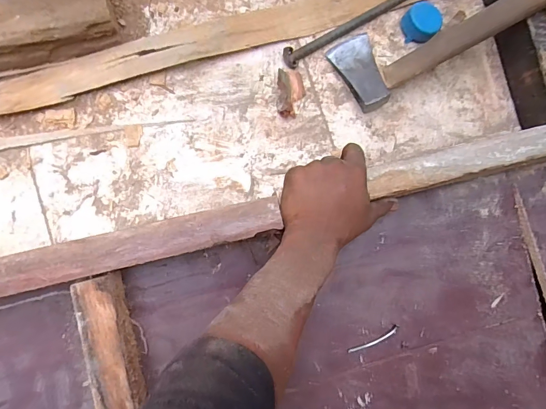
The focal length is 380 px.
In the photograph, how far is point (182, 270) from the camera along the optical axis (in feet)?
1.430

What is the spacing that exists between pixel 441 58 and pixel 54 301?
589 mm

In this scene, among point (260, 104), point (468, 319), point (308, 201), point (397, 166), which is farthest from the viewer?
point (260, 104)

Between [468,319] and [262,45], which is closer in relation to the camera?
[468,319]

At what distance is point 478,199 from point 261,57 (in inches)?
13.92

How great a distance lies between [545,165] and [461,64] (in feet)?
0.661

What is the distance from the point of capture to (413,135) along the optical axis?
571mm

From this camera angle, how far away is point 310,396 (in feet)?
1.425

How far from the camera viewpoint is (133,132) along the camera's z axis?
515 mm

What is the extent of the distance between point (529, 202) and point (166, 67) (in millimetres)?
514

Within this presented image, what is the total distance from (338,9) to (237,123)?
0.232 meters

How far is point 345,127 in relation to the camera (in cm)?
55.8

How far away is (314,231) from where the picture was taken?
0.379 meters

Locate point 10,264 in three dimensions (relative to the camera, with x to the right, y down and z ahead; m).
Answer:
(-0.249, 0.058, 0.353)

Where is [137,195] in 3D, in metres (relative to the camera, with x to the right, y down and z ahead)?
(-0.181, -0.012, 0.503)

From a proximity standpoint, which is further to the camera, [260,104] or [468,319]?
[260,104]

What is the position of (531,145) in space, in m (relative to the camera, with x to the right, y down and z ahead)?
(0.297, -0.067, 0.443)

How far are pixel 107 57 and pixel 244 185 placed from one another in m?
0.250

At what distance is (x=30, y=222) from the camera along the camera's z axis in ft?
1.574

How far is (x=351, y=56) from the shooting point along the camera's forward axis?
1.842ft

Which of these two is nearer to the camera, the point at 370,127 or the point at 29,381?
the point at 29,381

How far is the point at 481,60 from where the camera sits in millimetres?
603

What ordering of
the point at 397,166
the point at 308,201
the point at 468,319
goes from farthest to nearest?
1. the point at 468,319
2. the point at 397,166
3. the point at 308,201
